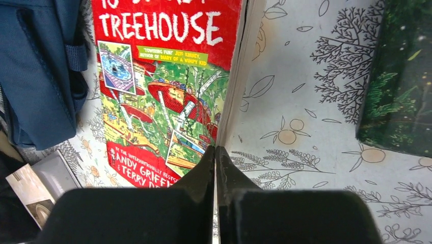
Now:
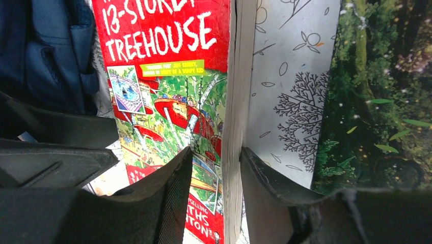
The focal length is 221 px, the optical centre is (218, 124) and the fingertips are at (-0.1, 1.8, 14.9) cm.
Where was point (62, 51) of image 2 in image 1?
[43, 15]
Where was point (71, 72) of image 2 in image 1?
[53, 40]
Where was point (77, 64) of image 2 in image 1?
[61, 32]
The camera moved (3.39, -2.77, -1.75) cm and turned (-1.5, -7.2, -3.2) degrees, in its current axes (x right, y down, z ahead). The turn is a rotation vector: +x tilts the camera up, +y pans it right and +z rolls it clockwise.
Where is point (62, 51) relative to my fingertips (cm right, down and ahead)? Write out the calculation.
In image 1: (43, 15)
Lens distortion: small
Without the rotation = (43, 15) rotated by (1.5, 7.2, 3.2) degrees = (88, 9)
Parallax in y = 9 − 51 = -42 px
Pixels from centre = 9 − 124 = -115 px
Depth = (focal length × move down − pixels from centre × move ahead) / parallax = (221 × (-2.77) − (-115) × (-1.75)) / (-42) = (-612.17 − 201.25) / (-42) = -813.42 / (-42) = 19.4 cm
Right of the camera = (x − centre x) × depth / focal length = (62 − 218) × 19.4 / 221 = -13.7 cm
Down from the camera = (y − centre y) × depth / focal length = (51 − 124) × 19.4 / 221 = -6.4 cm
Offset = (right, down, depth) − fingertips = (-13.7, -6.4, 19.4) − (-0.1, 1.8, 14.9) = (-13.6, -8.2, 4.5) cm
Between the fingers? no
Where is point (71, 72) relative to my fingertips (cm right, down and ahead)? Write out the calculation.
In image 1: (53, 40)
Lens distortion: small
Without the rotation = (53, 40) rotated by (1.5, 7.2, 3.2) degrees = (96, 32)
Parallax in y = 32 − 72 = -40 px
Pixels from centre = 32 − 124 = -92 px
Depth = (focal length × move down − pixels from centre × move ahead) / parallax = (221 × (-2.77) − (-92) × (-1.75)) / (-40) = (-612.17 − 161) / (-40) = -773.17 / (-40) = 19.3 cm
Right of the camera ≈ -13.0 cm
Down from the camera ≈ -4.6 cm
Offset = (right, down, depth) − fingertips = (-13.0, -4.6, 19.3) − (-0.1, 1.8, 14.9) = (-12.9, -6.4, 4.4) cm
Between the fingers? no
